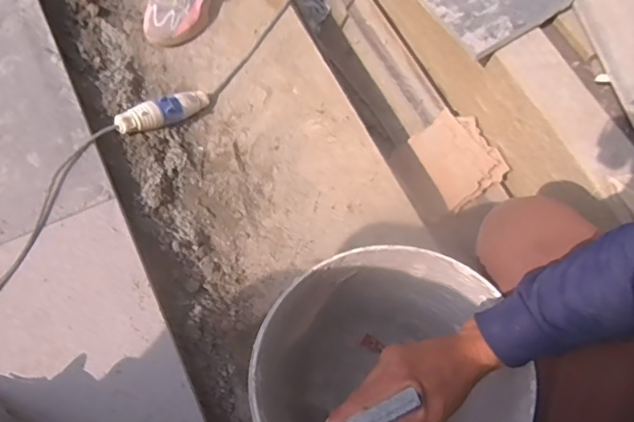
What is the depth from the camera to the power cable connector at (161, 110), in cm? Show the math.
Opposite edges: (113, 125), (210, 99)
True span across the view ≈ 18.9 cm
Apparent span = sqrt((210 - 113)^2 + (125 - 99)^2) = 100 px
Focal length ≈ 480 px
Depth = focal length * true span / apparent span = 480 * 18.9 / 100 = 90.7 cm
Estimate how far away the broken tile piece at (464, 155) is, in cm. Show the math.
Opposite edges: (434, 120), (483, 192)
True span across the view ≈ 20.0 cm
Apparent span = sqrt((483 - 434)^2 + (192 - 120)^2) = 87 px
Depth = focal length * true span / apparent span = 480 * 20.0 / 87 = 110.3 cm
